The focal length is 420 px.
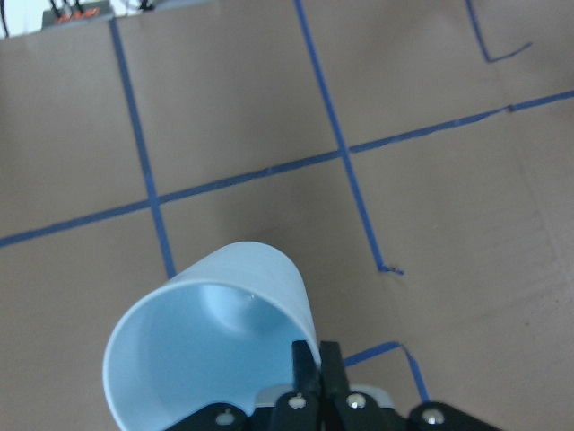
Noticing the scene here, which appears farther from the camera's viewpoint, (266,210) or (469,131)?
(469,131)

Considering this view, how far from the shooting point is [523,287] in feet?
1.733

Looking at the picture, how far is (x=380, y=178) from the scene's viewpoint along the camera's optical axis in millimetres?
531

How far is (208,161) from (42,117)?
19.7 centimetres

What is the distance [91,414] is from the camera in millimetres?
427

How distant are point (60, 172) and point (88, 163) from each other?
0.103 feet

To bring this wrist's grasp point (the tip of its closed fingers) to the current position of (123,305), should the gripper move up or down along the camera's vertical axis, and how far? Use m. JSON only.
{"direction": "down", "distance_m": 0.039}

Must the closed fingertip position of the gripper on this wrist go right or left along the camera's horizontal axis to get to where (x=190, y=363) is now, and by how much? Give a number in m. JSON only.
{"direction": "left", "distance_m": 0.057}

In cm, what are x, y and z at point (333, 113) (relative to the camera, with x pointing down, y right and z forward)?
(-13.5, 5.7, 54.0)

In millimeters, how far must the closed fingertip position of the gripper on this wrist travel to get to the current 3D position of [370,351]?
347

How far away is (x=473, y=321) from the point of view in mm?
509

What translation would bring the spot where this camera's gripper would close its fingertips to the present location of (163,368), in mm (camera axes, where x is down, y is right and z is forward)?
(7, -66, 17)

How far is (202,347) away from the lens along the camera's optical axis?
19.9 centimetres

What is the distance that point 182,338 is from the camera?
0.193 meters

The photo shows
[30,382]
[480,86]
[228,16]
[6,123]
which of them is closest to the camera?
[30,382]

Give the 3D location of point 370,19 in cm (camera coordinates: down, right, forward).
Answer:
(-27.4, 11.3, 57.6)

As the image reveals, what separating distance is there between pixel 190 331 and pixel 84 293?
307 mm

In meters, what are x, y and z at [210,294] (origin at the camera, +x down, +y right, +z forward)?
(0.040, -0.041, 0.215)

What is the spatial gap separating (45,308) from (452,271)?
0.470 m

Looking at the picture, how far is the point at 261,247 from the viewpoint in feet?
0.699

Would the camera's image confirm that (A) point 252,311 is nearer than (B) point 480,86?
Yes

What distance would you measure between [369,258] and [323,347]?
0.365m

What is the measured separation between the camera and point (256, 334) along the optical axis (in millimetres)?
215

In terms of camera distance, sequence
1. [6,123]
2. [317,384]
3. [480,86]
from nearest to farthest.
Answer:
[317,384]
[6,123]
[480,86]

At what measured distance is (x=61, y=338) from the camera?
43.7 cm

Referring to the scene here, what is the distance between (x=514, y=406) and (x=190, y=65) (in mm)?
573

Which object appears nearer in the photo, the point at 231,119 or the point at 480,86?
the point at 231,119
